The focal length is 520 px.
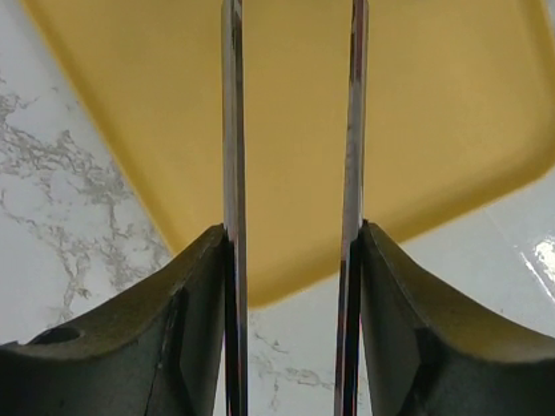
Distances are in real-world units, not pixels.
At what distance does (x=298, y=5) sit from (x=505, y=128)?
0.128 metres

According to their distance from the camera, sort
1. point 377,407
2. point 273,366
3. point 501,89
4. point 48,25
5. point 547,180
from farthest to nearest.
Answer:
1. point 273,366
2. point 547,180
3. point 501,89
4. point 48,25
5. point 377,407

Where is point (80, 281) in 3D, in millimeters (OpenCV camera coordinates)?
(-107, 39, 291)

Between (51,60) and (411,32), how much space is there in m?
0.175

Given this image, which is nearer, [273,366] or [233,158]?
[233,158]

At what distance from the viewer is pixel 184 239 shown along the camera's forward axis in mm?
281

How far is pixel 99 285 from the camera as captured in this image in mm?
293

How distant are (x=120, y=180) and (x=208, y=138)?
51 millimetres

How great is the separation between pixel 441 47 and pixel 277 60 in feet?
0.271

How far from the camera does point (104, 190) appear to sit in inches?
10.75

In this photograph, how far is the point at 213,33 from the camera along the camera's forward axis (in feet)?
0.799

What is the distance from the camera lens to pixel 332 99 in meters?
0.259

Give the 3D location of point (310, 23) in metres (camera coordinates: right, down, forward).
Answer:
(0.016, -0.089, 0.245)

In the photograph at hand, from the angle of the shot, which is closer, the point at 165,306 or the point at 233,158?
the point at 165,306

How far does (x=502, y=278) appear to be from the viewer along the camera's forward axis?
0.310m

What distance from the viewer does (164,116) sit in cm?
25.7

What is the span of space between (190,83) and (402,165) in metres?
0.118

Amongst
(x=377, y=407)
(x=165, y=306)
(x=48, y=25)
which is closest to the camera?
(x=165, y=306)

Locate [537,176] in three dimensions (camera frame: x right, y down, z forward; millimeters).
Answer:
(139, -17, 273)

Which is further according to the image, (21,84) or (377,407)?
(21,84)

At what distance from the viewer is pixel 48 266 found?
0.940 feet

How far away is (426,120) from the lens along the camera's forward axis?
26.7 centimetres

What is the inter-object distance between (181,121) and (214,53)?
0.123ft
